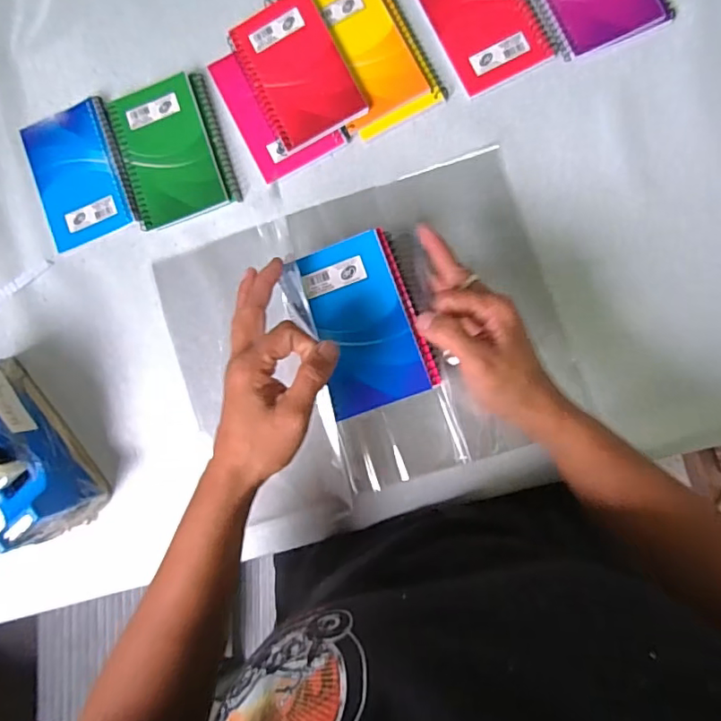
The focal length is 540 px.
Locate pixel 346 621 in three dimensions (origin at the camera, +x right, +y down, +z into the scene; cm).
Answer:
(-0.8, 12.7, 27.6)

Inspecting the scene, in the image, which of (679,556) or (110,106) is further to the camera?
(110,106)

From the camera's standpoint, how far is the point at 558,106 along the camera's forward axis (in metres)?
0.466

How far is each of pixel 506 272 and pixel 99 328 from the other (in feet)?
1.222

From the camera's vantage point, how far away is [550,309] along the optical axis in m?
0.466

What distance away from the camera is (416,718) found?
220mm

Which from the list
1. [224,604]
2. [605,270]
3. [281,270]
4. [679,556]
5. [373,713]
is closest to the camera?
[373,713]

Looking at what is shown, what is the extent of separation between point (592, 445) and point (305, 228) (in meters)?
0.290

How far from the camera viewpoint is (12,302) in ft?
1.633

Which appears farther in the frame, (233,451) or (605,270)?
(605,270)

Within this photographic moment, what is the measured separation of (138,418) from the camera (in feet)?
1.624

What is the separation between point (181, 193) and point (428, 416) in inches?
11.75

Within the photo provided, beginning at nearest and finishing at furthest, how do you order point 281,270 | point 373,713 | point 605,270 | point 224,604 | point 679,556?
1. point 373,713
2. point 679,556
3. point 224,604
4. point 281,270
5. point 605,270

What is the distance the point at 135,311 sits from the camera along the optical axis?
0.489 metres

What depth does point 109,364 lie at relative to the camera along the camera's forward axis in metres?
0.492

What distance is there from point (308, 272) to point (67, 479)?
0.888ft

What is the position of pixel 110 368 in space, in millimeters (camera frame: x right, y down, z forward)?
(-232, 6, 491)

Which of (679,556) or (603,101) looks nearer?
(679,556)

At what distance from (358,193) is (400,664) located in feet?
1.197

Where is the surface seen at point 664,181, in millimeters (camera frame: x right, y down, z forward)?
(253, -151, 455)

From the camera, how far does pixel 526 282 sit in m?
0.469

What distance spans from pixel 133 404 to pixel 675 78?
554 millimetres

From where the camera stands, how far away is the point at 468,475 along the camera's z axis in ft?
1.498
